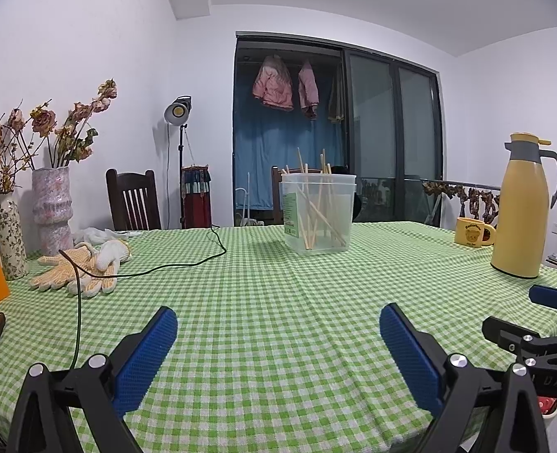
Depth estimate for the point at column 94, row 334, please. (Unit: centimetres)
approx. 22.3 centimetres
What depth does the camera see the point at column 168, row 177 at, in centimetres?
approx. 181.1 centimetres
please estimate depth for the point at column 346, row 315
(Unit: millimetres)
approx. 298 millimetres
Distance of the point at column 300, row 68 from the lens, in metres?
approx. 2.651 metres
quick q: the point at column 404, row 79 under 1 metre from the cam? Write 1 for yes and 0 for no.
0
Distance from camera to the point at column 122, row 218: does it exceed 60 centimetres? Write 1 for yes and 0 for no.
1
